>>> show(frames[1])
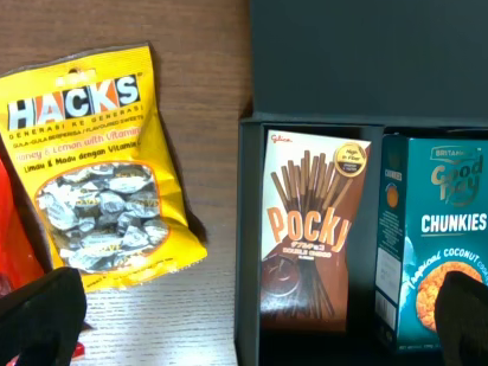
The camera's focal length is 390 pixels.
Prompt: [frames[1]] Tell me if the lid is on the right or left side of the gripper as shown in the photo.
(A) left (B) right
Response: (B)

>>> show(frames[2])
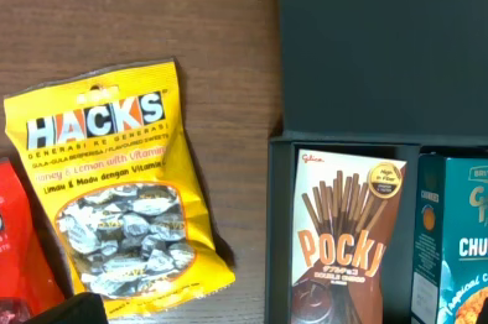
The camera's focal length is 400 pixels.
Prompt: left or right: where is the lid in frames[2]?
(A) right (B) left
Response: (A)

